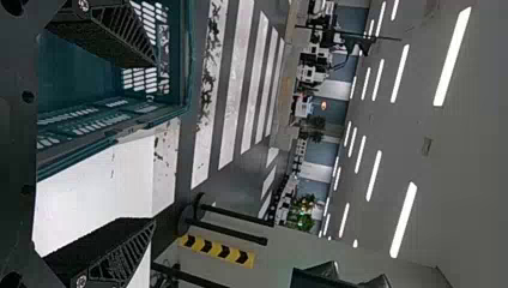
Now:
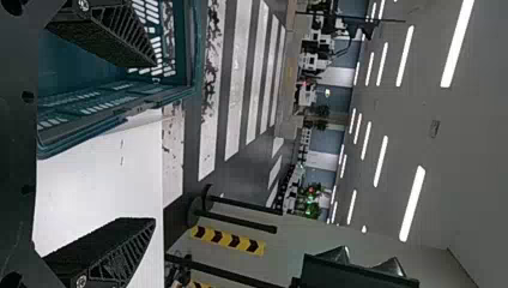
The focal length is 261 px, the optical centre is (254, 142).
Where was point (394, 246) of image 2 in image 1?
[385, 262]
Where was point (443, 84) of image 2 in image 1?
[436, 103]
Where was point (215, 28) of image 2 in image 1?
[214, 38]
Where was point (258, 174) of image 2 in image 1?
[251, 184]
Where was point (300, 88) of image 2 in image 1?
[296, 99]
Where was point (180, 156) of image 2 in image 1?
[173, 164]
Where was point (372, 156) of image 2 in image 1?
[365, 170]
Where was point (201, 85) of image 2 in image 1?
[198, 95]
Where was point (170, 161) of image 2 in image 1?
[163, 168]
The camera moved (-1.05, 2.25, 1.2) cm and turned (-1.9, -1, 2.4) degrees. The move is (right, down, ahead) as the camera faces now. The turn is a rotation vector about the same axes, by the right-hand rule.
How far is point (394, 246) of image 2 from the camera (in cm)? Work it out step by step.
In image 1: (385, 262)
Lens distortion: small
Without the rotation = (385, 262) rotated by (1.9, 1, -2.4) degrees = (394, 247)
Shift in y = 247 - 246 = 1 px, too small to triangulate
Depth ≈ 276.2 cm
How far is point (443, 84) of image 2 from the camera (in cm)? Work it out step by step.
In image 1: (436, 103)
Lens distortion: small
Without the rotation = (436, 103) rotated by (1.9, 1, -2.4) degrees = (442, 86)
Shift in y = 86 - 84 = 2 px, too small to triangulate
Depth ≈ 352.3 cm
